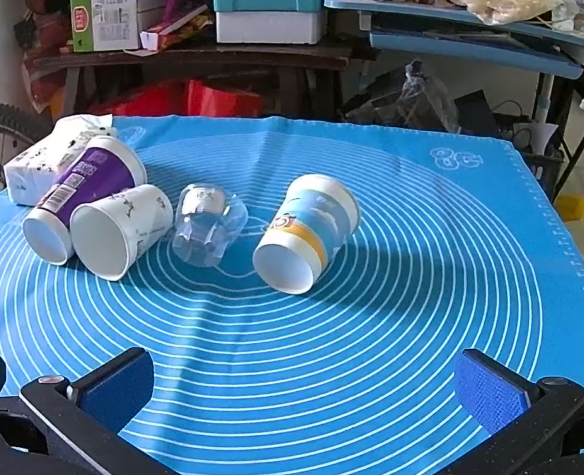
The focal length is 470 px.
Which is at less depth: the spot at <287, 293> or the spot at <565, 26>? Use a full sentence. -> Of the spot at <287, 293> and the spot at <565, 26>, nearest the camera position is the spot at <287, 293>.
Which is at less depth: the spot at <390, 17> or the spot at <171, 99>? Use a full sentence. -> Of the spot at <390, 17> and the spot at <171, 99>, nearest the camera position is the spot at <390, 17>.
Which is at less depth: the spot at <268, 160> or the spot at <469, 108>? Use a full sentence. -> Of the spot at <268, 160> and the spot at <469, 108>, nearest the camera position is the spot at <268, 160>.
